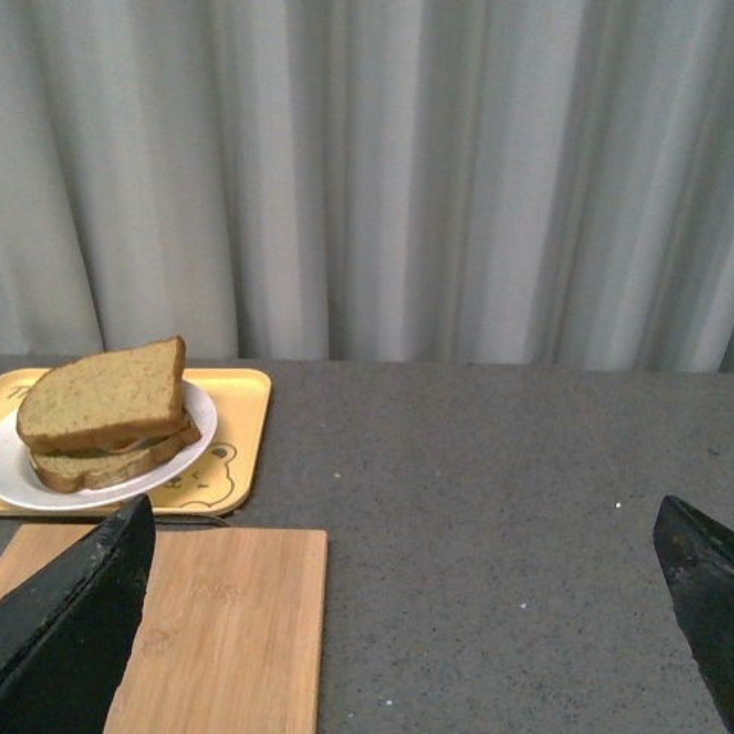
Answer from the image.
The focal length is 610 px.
What's the straight distance from the sandwich @ 104,419 over to the cutting board @ 227,643? Answer in a sentence.
My estimate is 8.3 inches.
From this photo, how wide is the sandwich? Tell me briefly.
Probably around 5.4 inches.
Which of the cutting board and the plate is the camera farther from? Answer in a sentence.
My answer is the plate.
Where along the depth axis is the sandwich, counting from the camera? Tell me briefly.
Somewhere near 19.4 inches.
